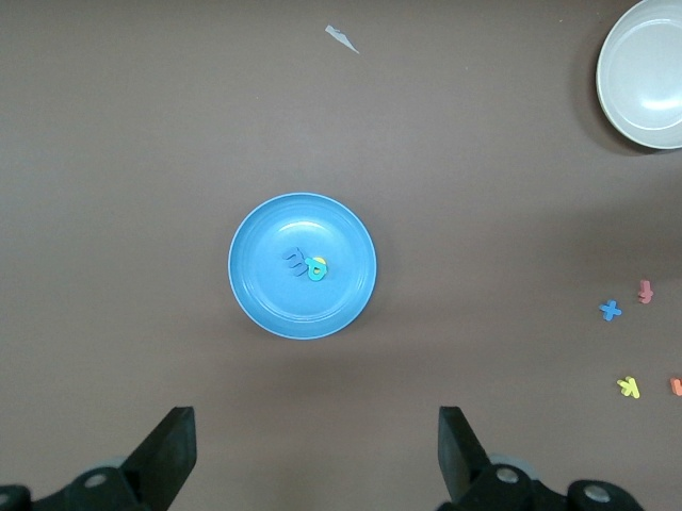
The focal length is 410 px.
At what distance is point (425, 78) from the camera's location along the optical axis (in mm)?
554

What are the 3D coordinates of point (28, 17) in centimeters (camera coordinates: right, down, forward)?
(-40.9, -31.4, 53.3)

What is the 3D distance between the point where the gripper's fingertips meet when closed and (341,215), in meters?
0.409

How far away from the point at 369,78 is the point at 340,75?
1.53 inches

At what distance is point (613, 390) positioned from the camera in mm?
604

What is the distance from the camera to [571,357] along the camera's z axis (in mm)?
597

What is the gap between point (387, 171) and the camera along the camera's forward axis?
1.853ft

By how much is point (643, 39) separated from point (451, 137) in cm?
28.9

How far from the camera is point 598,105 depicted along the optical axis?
0.566 m

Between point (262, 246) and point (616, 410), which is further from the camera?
point (616, 410)

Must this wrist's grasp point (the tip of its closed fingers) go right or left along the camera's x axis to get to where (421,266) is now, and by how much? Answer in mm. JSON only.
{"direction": "right", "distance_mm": 118}

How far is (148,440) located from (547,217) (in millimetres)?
580

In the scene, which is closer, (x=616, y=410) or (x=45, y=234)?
(x=45, y=234)

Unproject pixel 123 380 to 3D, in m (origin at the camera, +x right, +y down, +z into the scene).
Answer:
(-0.314, 0.171, 0.582)

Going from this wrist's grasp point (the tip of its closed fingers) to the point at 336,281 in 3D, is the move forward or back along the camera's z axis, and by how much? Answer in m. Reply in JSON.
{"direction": "forward", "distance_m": 0.405}

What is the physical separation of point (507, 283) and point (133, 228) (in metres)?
0.526

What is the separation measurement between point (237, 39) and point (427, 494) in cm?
69.7

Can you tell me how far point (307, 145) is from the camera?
55.9cm

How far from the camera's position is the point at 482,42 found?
55.1 cm

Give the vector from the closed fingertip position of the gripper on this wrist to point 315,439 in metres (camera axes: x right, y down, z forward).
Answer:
(-0.031, 0.198, 0.433)

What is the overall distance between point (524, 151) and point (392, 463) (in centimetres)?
48.5

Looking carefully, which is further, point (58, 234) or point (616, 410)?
point (616, 410)

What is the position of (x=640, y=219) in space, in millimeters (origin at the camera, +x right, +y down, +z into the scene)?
(421, -57, 581)

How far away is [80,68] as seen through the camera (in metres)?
0.540

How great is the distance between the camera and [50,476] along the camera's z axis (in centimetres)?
59.0
